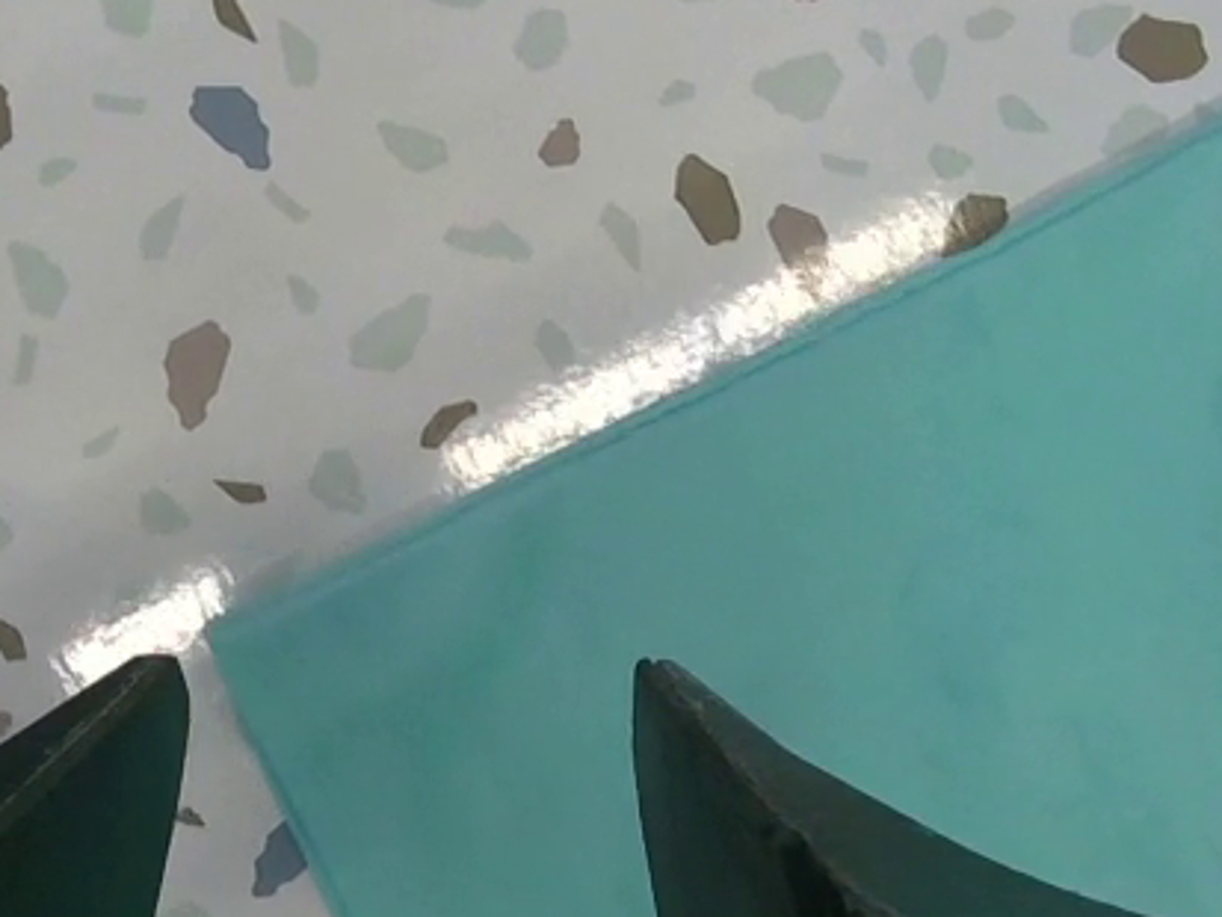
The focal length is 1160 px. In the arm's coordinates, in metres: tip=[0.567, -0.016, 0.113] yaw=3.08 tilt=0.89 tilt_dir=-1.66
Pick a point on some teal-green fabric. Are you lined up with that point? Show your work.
Teal-green fabric: at (1031, 539)
Where the gripper would land if lowered vertically: (407, 630)
Offset right in the image ≈ 0.138 m
Offset up in the image ≈ 0.020 m
Image right, in the arm's axes = (cos(yaw), sin(yaw)) = (cos(3.08), sin(3.08)) = (-0.998, 0.062)
Image up, in the arm's axes = (-sin(yaw), cos(yaw)) = (-0.062, -0.998)
Move = offset right × image right + offset up × image up = 0.138 × (-0.998, 0.062) + 0.020 × (-0.062, -0.998) = (-0.139, -0.011) m
Goal = tip + move = (0.567, -0.016) + (-0.139, -0.011) = (0.428, -0.027) m
Distance to move = √((-0.139)² + (-0.011)²) = 0.139 m
Lined up (within 0.02 m)? 0.139 ≥ 0.02, so no
